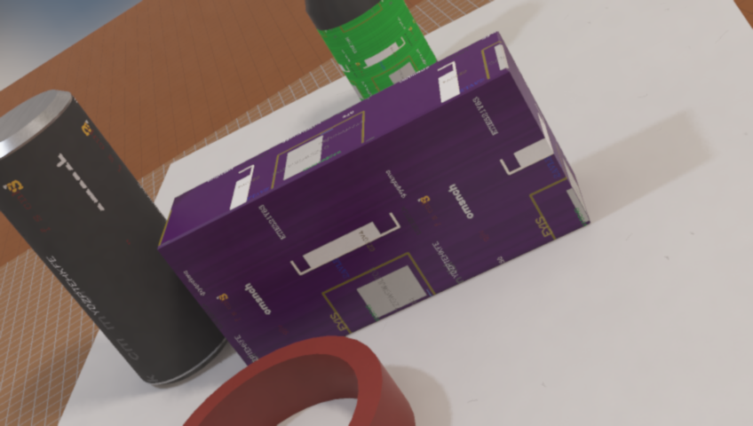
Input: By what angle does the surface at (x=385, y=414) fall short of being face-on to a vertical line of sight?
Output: About 90 deg.
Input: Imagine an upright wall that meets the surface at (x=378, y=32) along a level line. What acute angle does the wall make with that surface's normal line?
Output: About 90 deg.
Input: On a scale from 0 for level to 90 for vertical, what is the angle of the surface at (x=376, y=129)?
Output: About 0 deg.
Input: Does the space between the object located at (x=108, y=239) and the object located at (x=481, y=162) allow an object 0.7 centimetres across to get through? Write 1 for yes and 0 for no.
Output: 1
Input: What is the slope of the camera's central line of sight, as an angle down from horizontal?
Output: About 25 deg.
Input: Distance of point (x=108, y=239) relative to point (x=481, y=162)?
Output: About 16.1 centimetres.
